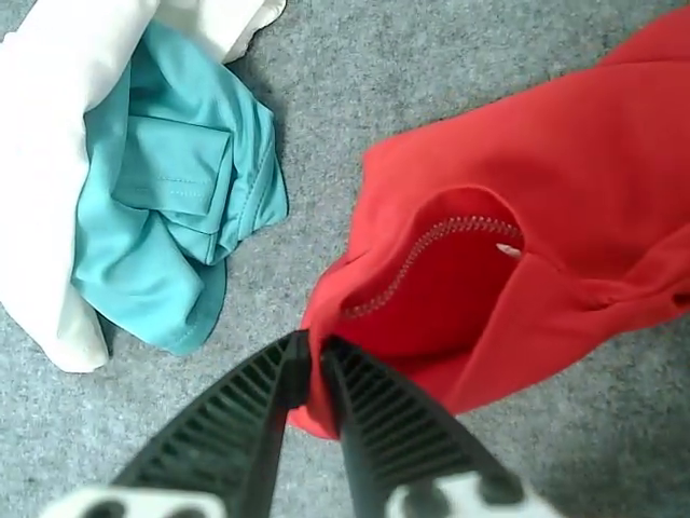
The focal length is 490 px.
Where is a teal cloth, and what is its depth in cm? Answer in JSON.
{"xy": [185, 178], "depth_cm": 24.4}
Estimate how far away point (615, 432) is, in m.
0.22
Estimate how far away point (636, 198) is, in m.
0.19
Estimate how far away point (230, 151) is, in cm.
24.5
